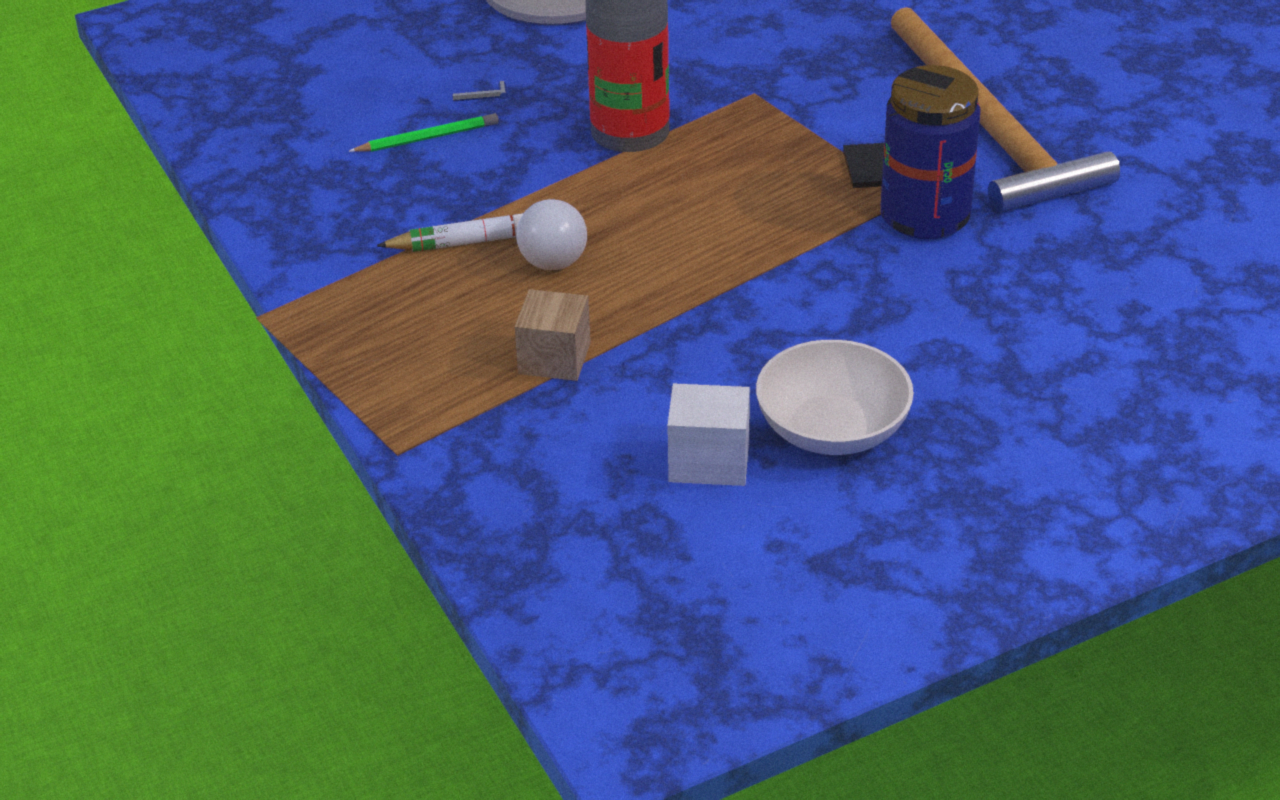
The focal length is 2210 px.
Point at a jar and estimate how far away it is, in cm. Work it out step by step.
Location: (930, 151)
Edges: (925, 238), (936, 65)
Apparent size = √((936 - 925)² + (238 - 65)²) = 173 px
Real size ≈ 14.0 cm
Distance = focal length · real size / apparent size = 2210 · 14.0 / 173 = 178.8 cm
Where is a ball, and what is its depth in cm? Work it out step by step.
Location: (551, 234)
Edges: (516, 234), (586, 234)
Apparent size = 586 - 516 = 70 px
Real size ≈ 5.6 cm
Distance = focal length · real size / apparent size = 2210 · 5.6 / 70 = 176.8 cm
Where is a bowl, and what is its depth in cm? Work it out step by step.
Location: (834, 396)
Edges: (757, 397), (912, 397)
Apparent size = 912 - 757 = 155 px
Real size ≈ 11.3 cm
Distance = focal length · real size / apparent size = 2210 · 11.3 / 155 = 161.1 cm
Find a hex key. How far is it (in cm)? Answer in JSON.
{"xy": [482, 94], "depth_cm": 197.6}
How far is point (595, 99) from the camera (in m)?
1.891
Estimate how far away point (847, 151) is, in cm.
189.2
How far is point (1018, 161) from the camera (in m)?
1.867
